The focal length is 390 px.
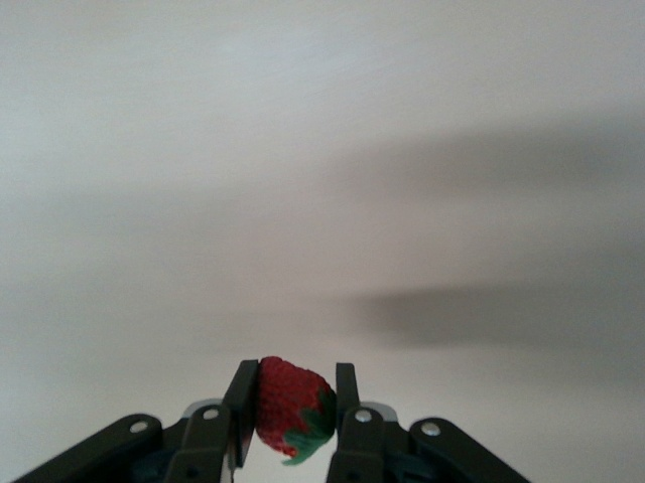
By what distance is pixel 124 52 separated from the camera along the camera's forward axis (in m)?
0.210

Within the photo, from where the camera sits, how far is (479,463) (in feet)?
0.312

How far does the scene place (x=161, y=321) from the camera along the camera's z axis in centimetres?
26.7

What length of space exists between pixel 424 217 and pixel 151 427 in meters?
0.153

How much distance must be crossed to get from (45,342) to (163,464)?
0.264 m

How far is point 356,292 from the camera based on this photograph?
0.743ft

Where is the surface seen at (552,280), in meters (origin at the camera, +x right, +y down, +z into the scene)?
(0.117, 0.019, 0.199)

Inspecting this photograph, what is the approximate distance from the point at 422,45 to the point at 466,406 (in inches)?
7.96

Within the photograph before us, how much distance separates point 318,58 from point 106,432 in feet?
0.573

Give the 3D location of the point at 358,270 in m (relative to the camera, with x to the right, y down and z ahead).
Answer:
(0.019, 0.015, 0.222)

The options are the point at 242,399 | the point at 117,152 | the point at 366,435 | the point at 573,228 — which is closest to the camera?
the point at 366,435

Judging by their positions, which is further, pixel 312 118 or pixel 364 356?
pixel 364 356

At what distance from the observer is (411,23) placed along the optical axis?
6.91 inches

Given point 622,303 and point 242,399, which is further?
point 622,303

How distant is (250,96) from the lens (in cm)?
20.3

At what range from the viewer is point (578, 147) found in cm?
17.7

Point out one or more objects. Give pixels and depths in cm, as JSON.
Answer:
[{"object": "strawberry", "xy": [290, 409], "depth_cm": 13.3}]

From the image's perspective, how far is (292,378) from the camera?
5.61 inches
